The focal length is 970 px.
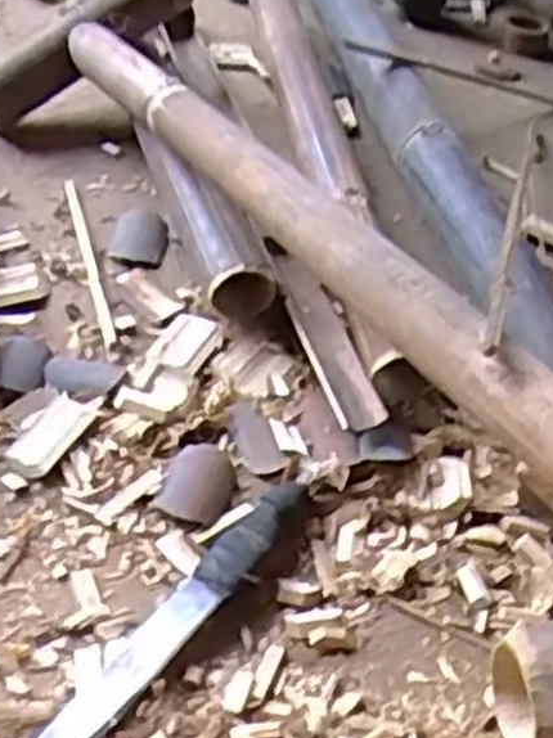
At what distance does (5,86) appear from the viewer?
936 mm

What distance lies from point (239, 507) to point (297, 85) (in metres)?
0.491

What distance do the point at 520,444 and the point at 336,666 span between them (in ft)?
0.631

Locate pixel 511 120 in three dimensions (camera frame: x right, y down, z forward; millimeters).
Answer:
(250, -264, 1039)

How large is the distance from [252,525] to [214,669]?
0.337ft

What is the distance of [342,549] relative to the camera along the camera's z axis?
0.670 meters

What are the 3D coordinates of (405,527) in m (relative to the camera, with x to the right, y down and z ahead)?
(0.091, 0.112, 0.679)

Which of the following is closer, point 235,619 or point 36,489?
point 235,619

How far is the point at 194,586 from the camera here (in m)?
0.624

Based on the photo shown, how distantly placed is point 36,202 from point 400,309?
431 millimetres

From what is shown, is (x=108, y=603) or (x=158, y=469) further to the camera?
(x=158, y=469)

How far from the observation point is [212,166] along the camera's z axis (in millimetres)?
766

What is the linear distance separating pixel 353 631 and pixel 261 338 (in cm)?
25.8

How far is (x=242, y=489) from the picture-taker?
0.699 meters

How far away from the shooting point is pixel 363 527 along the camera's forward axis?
0.678m

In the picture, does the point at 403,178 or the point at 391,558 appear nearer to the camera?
the point at 391,558

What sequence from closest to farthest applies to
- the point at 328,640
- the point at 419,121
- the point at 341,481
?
the point at 328,640, the point at 341,481, the point at 419,121

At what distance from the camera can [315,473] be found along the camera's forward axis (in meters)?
0.690

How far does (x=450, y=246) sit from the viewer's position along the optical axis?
0.815 metres

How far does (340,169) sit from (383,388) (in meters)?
0.240

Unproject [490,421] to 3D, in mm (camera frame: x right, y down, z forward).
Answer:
(122, 30, 549)

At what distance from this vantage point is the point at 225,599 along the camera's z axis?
0.621 m

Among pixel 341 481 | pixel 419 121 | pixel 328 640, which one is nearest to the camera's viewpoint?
pixel 328 640
